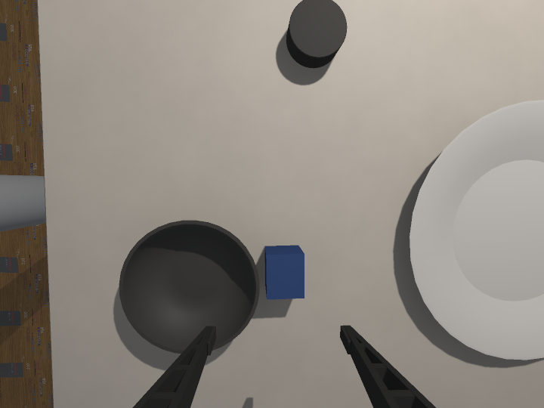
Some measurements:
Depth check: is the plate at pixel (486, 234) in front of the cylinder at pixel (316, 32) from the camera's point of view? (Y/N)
N
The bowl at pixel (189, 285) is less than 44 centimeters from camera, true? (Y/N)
Y
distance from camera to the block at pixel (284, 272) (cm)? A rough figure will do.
It's about 23 centimeters away.
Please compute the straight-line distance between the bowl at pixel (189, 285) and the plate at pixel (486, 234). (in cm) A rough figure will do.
Close to 30 centimeters.
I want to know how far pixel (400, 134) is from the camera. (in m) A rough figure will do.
Estimated at 0.26 meters.
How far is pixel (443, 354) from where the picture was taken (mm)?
Approximately 282 millimeters.
